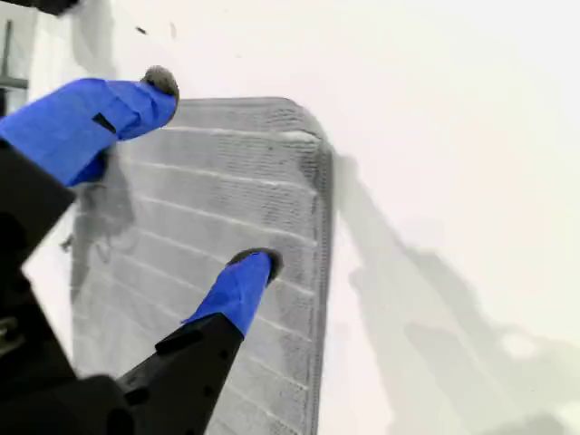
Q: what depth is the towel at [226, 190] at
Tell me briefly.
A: About 23.4 cm from the camera.
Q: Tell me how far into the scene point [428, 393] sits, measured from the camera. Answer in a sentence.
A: The depth is 17.0 cm.
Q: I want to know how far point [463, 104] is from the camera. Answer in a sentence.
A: I'd say 15.5 cm.
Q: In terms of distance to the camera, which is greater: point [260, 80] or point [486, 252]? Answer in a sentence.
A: Point [260, 80], it's more distant.
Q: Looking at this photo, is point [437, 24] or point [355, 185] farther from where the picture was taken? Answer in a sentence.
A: The farther one is point [355, 185].
